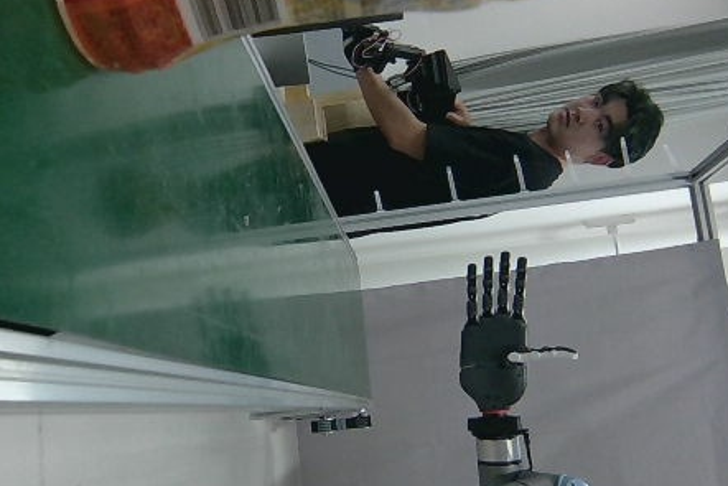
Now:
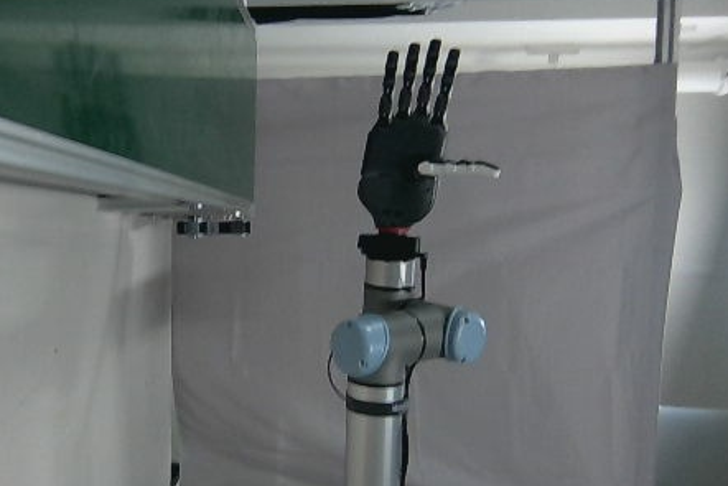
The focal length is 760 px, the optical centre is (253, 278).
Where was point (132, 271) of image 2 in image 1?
[274, 468]
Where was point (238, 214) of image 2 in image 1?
[361, 411]
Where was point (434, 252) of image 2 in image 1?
[533, 428]
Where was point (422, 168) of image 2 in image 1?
[511, 357]
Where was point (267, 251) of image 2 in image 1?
[382, 440]
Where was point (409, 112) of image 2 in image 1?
[492, 312]
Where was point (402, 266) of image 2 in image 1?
[508, 442]
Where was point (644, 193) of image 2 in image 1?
[715, 355]
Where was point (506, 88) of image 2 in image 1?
[571, 278]
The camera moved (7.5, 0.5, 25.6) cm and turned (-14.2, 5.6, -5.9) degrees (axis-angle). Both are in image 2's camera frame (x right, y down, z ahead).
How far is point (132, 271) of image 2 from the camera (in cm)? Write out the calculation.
Match in image 1: (274, 468)
Lens distortion: small
Without the rotation = (274, 468) rotated by (14.2, -5.6, 5.9) degrees = (190, 274)
Shift in x = 190 - 132 = 58 px
Pixels from centre = 190 - 253 = -63 px
Depth = (focal length * move right - pixels from centre * move ahead) / shift = (760 * 7.5 - (-63) * 25.6) / 58 = (5700 - (-1612.8)) / 58 = 7312.8 / 58 = 126.1 cm
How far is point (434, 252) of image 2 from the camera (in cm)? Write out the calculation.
Match in image 1: (533, 428)
Lens distortion: small
Without the rotation = (533, 428) rotated by (14.2, -5.6, 5.9) degrees = (440, 259)
Shift in y = 259 - 252 = 7 px, too small to triangulate
Depth by eye: about 146.6 cm
